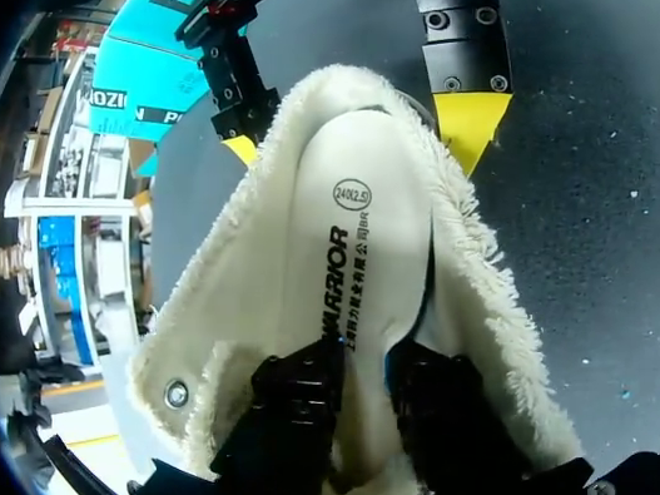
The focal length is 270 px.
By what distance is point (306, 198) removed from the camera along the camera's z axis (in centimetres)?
9.8

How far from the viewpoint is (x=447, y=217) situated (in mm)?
81

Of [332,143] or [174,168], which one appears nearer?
[332,143]

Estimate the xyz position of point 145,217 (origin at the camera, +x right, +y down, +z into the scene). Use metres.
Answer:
(-1.301, -0.196, 1.520)

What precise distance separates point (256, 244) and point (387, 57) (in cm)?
12.0

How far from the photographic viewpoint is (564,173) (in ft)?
0.229

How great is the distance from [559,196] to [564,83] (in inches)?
2.11

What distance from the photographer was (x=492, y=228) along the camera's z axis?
0.299 feet

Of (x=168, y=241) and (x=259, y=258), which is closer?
(x=259, y=258)

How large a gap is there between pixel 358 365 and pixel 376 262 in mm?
41

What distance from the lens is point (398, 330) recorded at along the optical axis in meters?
0.093

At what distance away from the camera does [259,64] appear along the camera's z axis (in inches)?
7.52

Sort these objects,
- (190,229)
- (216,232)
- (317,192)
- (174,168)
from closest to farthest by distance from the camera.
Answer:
(216,232), (317,192), (190,229), (174,168)

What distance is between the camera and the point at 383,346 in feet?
0.309

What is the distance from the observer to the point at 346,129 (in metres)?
0.093

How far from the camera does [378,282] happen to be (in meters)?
0.095

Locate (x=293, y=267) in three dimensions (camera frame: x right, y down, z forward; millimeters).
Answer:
(-14, 8, 101)

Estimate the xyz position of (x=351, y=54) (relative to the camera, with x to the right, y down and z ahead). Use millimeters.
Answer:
(9, -118, 131)

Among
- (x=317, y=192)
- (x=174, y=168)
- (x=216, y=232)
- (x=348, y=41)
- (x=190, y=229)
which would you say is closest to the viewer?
(x=216, y=232)

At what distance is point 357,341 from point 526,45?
155 mm

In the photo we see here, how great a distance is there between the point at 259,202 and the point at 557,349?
13.0 cm

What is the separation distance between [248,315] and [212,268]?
23 millimetres

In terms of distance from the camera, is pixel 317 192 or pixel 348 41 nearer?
pixel 317 192
